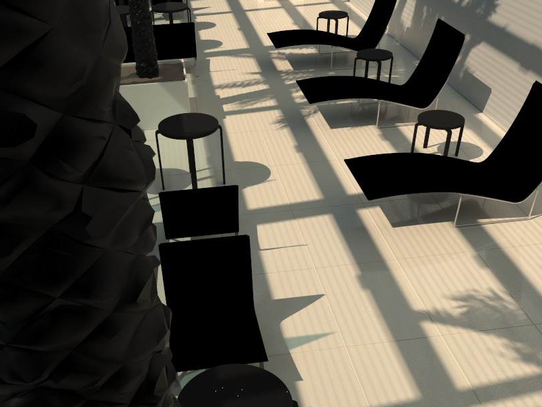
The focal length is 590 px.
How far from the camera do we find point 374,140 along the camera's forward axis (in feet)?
27.2

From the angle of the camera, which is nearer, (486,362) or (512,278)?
(486,362)

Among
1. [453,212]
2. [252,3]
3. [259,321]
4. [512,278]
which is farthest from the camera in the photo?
[252,3]

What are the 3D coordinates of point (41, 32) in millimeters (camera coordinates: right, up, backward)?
(-161, 118, -434)

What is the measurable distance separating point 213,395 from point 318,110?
257 inches

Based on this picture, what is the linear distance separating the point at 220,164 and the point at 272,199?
3.79ft

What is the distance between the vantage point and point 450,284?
18.0 ft

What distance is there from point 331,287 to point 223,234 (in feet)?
4.66

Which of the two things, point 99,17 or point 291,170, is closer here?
point 99,17

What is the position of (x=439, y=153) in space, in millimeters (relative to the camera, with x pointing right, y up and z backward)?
(2166, 610, -7888)

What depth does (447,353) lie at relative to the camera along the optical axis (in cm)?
467

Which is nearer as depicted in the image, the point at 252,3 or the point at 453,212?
the point at 453,212

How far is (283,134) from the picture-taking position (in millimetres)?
8509

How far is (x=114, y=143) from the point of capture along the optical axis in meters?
0.53

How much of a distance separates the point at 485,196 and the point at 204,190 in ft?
9.60

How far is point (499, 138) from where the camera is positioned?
27.1 feet

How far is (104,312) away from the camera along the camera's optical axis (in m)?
0.56

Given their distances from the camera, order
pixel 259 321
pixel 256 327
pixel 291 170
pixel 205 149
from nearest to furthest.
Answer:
pixel 256 327, pixel 259 321, pixel 291 170, pixel 205 149

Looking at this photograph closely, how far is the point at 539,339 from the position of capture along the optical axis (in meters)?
4.81

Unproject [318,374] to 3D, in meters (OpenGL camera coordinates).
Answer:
(0.37, -1.33, -4.46)

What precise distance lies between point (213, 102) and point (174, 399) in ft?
29.7

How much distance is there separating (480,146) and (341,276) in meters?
3.51

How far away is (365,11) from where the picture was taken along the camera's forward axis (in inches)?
557
